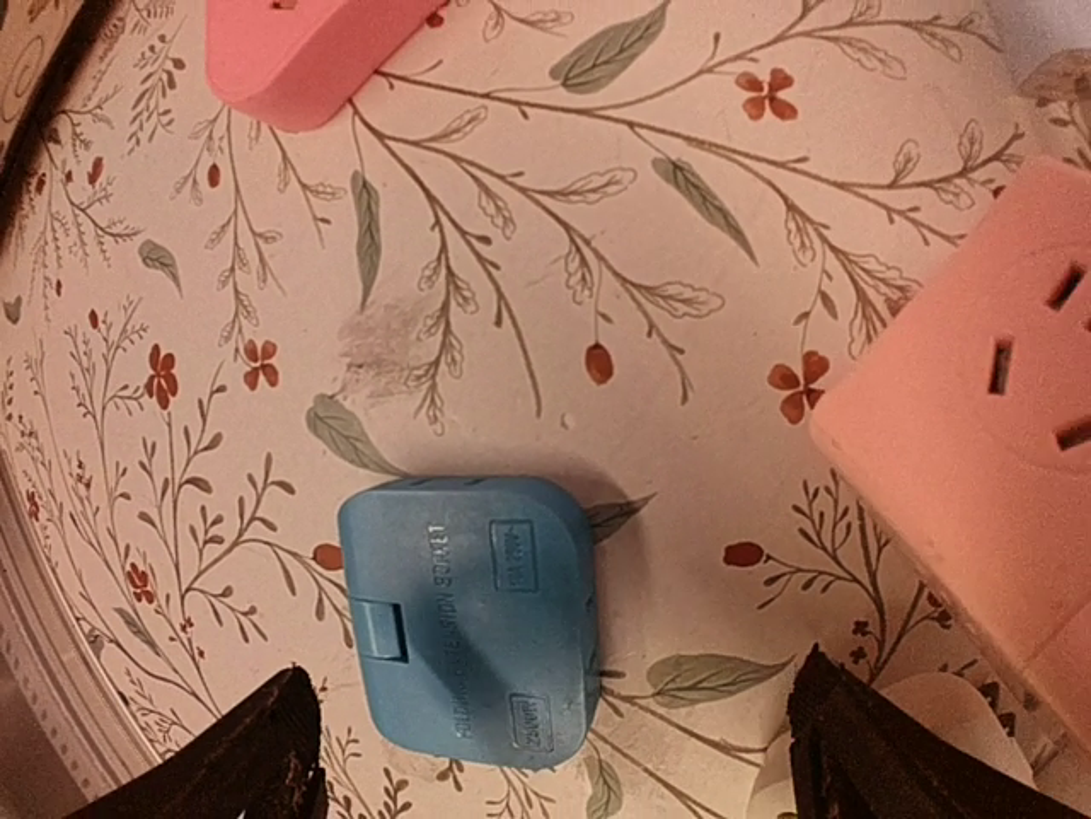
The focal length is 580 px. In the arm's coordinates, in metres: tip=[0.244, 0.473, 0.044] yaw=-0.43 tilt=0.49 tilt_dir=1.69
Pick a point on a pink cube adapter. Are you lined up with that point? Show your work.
Pink cube adapter: at (290, 60)
Going straight down, the gripper lands at: (576, 668)
Offset right in the image ≈ -0.056 m
Offset up in the image ≈ 0.129 m
Image right, in the arm's axes = (cos(yaw), sin(yaw)) = (cos(-0.43), sin(-0.43)) = (0.909, -0.417)
Image up, in the arm's axes = (-sin(yaw), cos(yaw)) = (0.417, 0.909)
Move = offset right × image right + offset up × image up = -0.056 × (0.909, -0.417) + 0.129 × (0.417, 0.909) = (0.003, 0.141) m
New position = tip + move = (0.244, 0.473) + (0.003, 0.141) = (0.247, 0.614) m
Distance to move = √(0.003² + 0.141²) = 0.141 m
Lined up (within 0.02 m)? 0.141 ≥ 0.02, so no
